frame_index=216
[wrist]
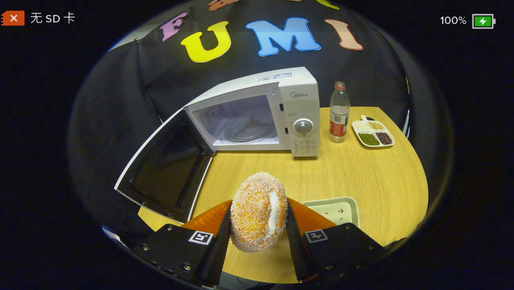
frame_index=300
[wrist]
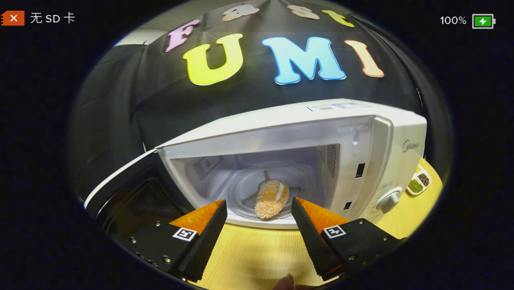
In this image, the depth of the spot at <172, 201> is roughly 7.2 inches.
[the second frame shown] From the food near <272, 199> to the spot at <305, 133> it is 7.1 inches.
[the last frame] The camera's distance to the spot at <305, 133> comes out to 4.5 inches.
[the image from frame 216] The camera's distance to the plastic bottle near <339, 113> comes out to 11.3 inches.
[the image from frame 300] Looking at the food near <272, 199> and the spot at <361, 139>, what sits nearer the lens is the spot at <361, 139>.
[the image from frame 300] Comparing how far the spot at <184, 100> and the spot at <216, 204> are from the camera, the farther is the spot at <184, 100>.
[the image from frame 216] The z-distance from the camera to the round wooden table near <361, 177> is 9.6 inches.
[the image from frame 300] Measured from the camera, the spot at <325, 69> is 15.3 inches away.
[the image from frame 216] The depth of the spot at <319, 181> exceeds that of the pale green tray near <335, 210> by 2.9 inches.
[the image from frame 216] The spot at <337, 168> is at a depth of 11.6 inches.
